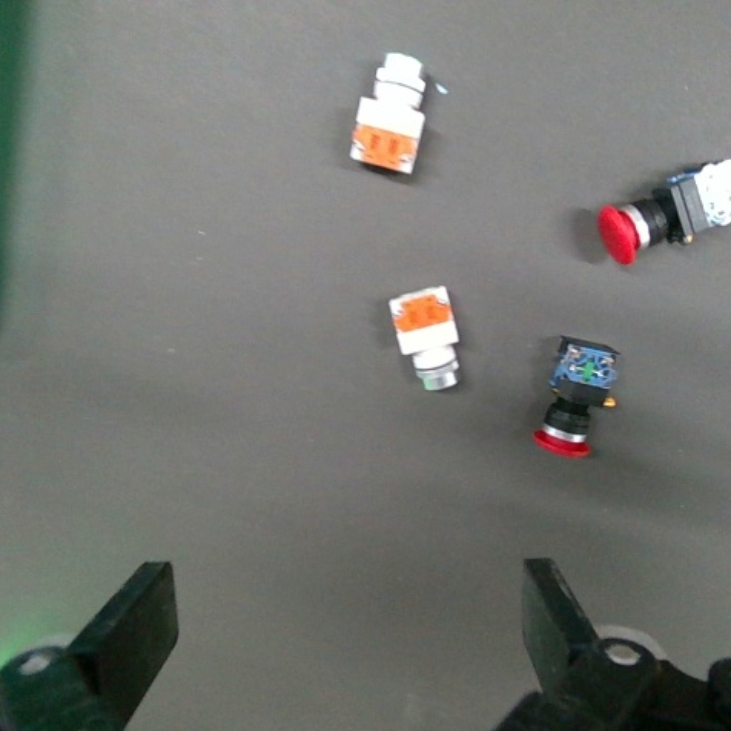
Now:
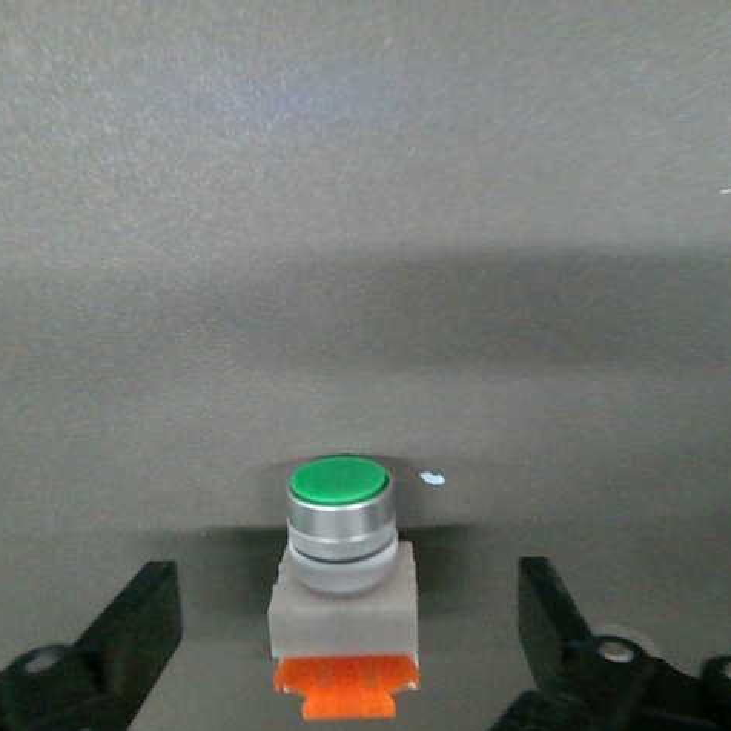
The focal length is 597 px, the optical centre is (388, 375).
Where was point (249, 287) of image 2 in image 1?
out of view
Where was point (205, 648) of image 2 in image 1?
[314, 155]
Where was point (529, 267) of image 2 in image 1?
out of view
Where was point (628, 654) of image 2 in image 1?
on the gripper
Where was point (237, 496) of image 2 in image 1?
[357, 74]
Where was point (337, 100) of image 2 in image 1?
out of view
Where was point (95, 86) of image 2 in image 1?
out of view
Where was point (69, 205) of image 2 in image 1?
out of view
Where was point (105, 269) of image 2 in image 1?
out of view
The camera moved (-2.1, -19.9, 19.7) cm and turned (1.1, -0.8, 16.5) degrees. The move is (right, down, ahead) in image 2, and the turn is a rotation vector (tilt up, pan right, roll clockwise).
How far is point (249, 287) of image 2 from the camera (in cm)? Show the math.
Match in image 1: out of view, so can't triangulate
Depth ≈ 15.3 cm
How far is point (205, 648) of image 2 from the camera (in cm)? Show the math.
Match in image 1: (314, 155)
Lens distortion: small
Without the rotation = (314, 155) rotated by (-1.1, 0.8, -16.5) degrees = (266, 197)
Disparity in y = 197 − 648 = -451 px
Pixels from centre = 197 − 375 = -178 px
Depth = (focal length × move down − pixels from centre × move ahead) ÷ disparity = (597 × (-19.9) − (-178) × 19.7) ÷ (-451) = (-11880.3 − (-3506.6)) ÷ (-451) = -8373.7 ÷ (-451) = 18.6 cm
